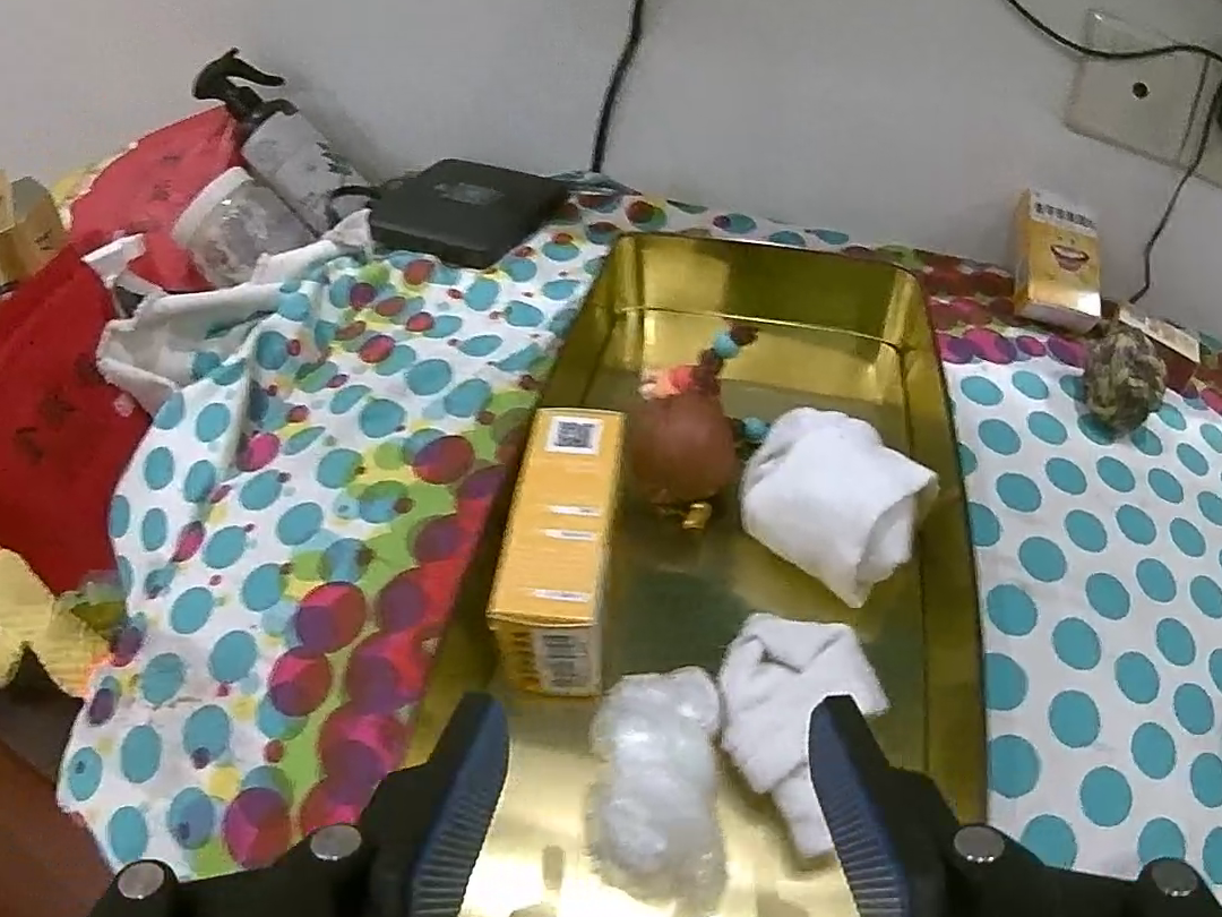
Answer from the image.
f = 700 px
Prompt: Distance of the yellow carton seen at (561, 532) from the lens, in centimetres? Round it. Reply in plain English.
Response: Its depth is about 21 centimeters.

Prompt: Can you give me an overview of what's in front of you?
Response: I'm looking down at a shiny gold tray resting on a colourful spotted cloth, with my gripper jaws at the bottom of the view. The tray holds a yellow box, a rounded brown object with beads, two bundles of white cloth and a clear plastic bundle. Around it are red bags, a flat black box and another small yellow box near a pale wall.

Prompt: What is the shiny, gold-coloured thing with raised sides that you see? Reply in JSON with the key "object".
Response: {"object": "tray"}

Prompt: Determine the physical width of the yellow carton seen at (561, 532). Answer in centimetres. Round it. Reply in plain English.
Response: I'd put it at 3 centimeters.

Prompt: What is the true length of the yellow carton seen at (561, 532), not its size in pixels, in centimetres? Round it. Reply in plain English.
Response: That's around 10 centimeters.

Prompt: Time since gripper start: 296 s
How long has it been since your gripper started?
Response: It has been 296 seconds since my gripper started.

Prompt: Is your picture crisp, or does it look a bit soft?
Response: The picture looks a bit soft and grainy, though the main objects are still easy to make out.

